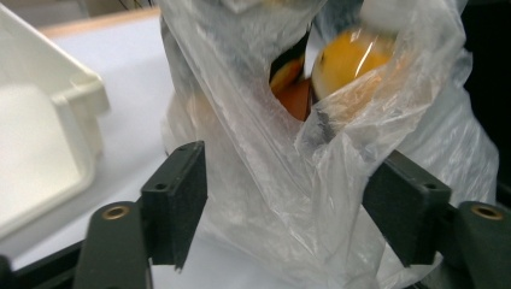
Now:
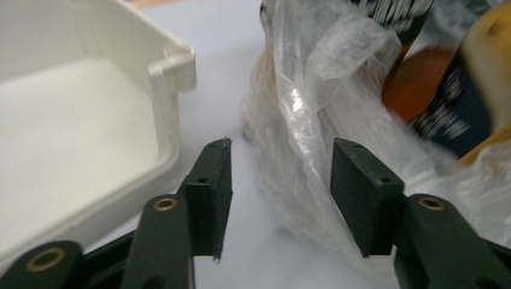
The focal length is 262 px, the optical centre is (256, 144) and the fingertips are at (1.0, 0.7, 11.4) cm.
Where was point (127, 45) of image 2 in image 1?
[48, 73]
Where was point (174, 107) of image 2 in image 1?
[91, 130]
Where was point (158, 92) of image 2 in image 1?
[65, 119]
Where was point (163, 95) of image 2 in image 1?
[71, 122]
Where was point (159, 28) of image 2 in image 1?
[71, 59]
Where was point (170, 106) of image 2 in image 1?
[81, 131]
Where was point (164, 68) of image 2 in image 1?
[69, 97]
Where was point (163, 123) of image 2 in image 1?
[74, 146]
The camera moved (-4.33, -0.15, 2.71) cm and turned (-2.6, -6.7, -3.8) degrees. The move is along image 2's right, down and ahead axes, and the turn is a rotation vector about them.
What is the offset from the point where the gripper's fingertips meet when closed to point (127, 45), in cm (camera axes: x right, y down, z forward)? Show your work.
In image 1: (48, 73)
Lens distortion: small
Corrected for the turn = (48, 73) rotated by (2.6, 6.7, 3.8) degrees = (97, 54)
Parallax in x = 97 − 127 = -30 px
Pixels from centre = 97 − 256 = -159 px
Depth = (focal length × move right − pixels from centre × move ahead) / parallax = (262 × (-4.33) − (-159) × 2.71) / (-30) = (-1134.46 − (-430.89)) / (-30) = -703.57 / (-30) = 23.5 cm
Right of the camera ≈ -11.7 cm
Down from the camera ≈ -9.0 cm
Offset = (right, down, depth) − fingertips = (-11.7, -9.0, 23.5) − (1.0, 0.7, 11.4) = (-12.7, -9.7, 12.1) cm
Between the fingers? no
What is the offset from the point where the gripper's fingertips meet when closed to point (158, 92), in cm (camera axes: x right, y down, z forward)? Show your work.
In image 1: (65, 119)
Lens distortion: small
Corrected for the turn = (65, 119) rotated by (2.6, 6.7, 3.8) degrees = (110, 98)
Parallax in x = 110 − 158 = -48 px
Pixels from centre = 110 − 256 = -146 px
Depth = (focal length × move right − pixels from centre × move ahead) / parallax = (262 × (-4.33) − (-146) × 2.71) / (-48) = (-1134.46 − (-395.66)) / (-48) = -738.8 / (-48) = 15.4 cm
Right of the camera = (x − centre x) × depth / focal length = (158 − 256) × 15.4 / 262 = -5.8 cm
Down from the camera = (y − centre y) × depth / focal length = (92 − 144) × 15.4 / 262 = -3.1 cm
Offset = (right, down, depth) − fingertips = (-5.8, -3.1, 15.4) − (1.0, 0.7, 11.4) = (-6.8, -3.8, 4.0) cm
Between the fingers? no
